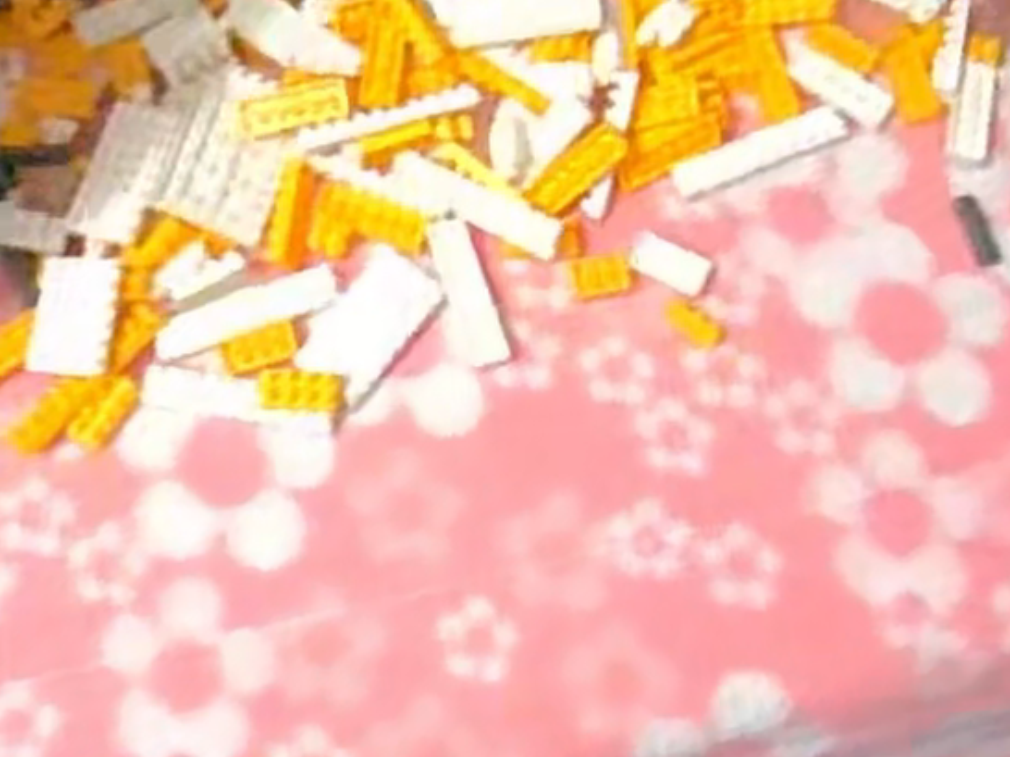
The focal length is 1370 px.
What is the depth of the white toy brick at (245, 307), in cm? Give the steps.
Edge pixels: (155, 344), (336, 279)
Real span ≈ 4.0 cm
Span in the image = √((336 − 155)² + (344 − 279)²) = 192 px
Depth = focal length × real span ÷ span in the image = 1370 × 4.0 ÷ 192 = 28.5 cm
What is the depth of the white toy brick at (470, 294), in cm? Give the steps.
Edge pixels: (441, 217), (489, 369)
Real span ≈ 3.4 cm
Span in the image = √((489 − 441)² + (369 − 217)²) = 159 px
Depth = focal length × real span ÷ span in the image = 1370 × 3.4 ÷ 159 = 29.3 cm
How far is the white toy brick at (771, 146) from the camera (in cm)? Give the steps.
Edge pixels: (673, 187), (844, 117)
Real span ≈ 4.0 cm
Span in the image = √((844 − 673)² + (187 − 117)²) = 185 px
Depth = focal length × real span ÷ span in the image = 1370 × 4.0 ÷ 185 = 29.6 cm
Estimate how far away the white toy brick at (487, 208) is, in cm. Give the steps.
Edge pixels: (391, 169), (560, 241)
Real span ≈ 3.9 cm
Span in the image = √((560 − 391)² + (241 − 169)²) = 184 px
Depth = focal length × real span ÷ span in the image = 1370 × 3.9 ÷ 184 = 29.0 cm
